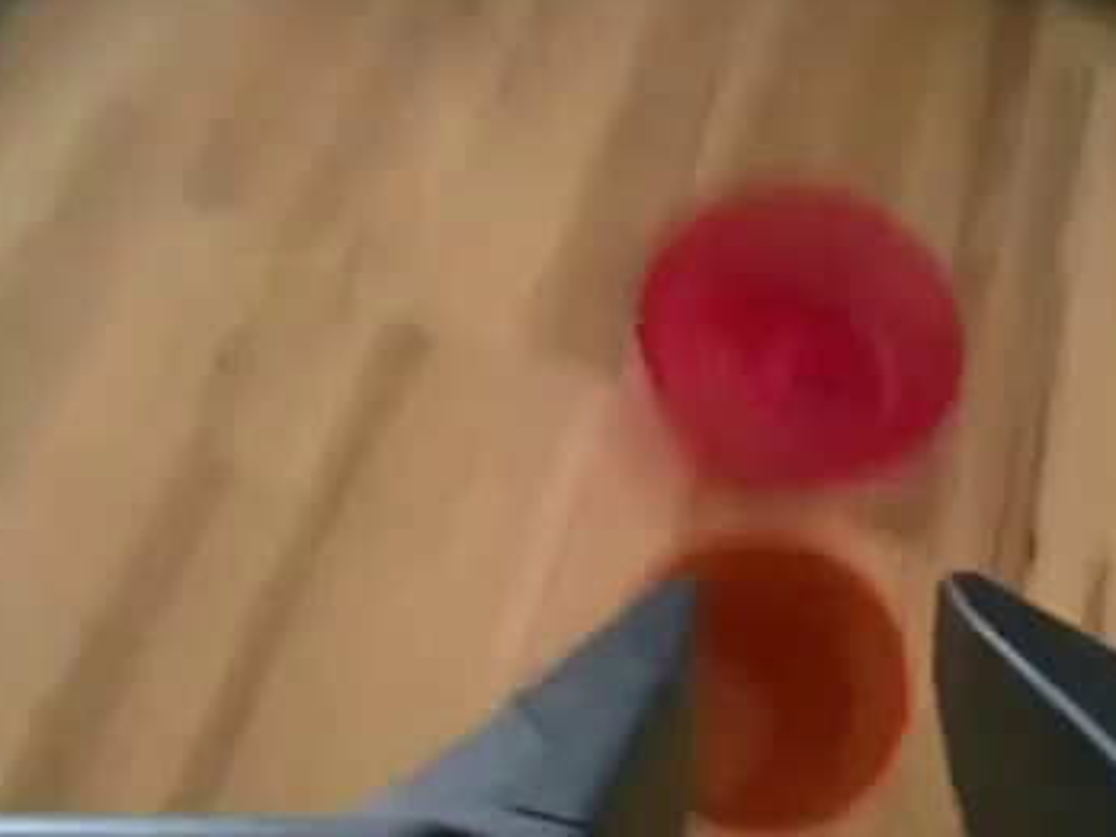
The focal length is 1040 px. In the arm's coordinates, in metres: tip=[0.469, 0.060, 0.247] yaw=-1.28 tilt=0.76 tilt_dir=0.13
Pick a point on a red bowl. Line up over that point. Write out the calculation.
Red bowl: pixel (800, 312)
Spot straight below the gripper: (625, 805)
Error right in the image ≈ 0.060 m
Error up in the image ≈ 0.178 m
Image right, in the arm's axes = (cos(yaw), sin(yaw)) = (cos(-1.28), sin(-1.28)) = (0.287, -0.958)
Image up, in the arm's axes = (-sin(yaw), cos(yaw)) = (0.958, 0.287)
Move = error right · image right + error up · image up = 0.060 · (0.287, -0.958) + 0.178 · (0.958, 0.287) = (0.188, -0.006) m
Target = tip + move = (0.469, 0.060) + (0.188, -0.006) = (0.657, 0.054) m
Distance to move = √(0.188² + (-0.006)²) = 0.188 m
Lined up to begin with (within 0.02 m)? 0.188 ≥ 0.02, so no
